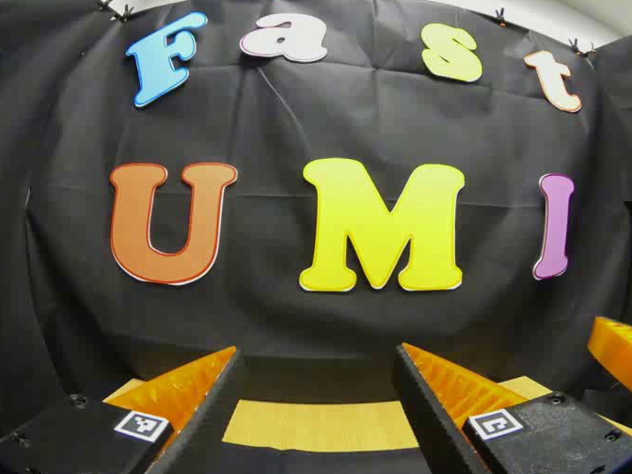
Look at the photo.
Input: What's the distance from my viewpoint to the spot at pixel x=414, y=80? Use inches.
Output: Approximately 23.0 inches
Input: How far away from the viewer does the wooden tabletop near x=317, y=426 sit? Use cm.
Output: Approximately 51.2 centimeters
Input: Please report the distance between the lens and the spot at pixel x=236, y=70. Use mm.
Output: Approximately 573 millimeters
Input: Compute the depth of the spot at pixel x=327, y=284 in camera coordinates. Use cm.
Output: Approximately 59.1 centimeters
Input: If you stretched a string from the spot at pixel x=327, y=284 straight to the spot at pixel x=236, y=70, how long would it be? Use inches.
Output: Approximately 22.7 inches
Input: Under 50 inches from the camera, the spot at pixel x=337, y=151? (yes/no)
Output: Yes
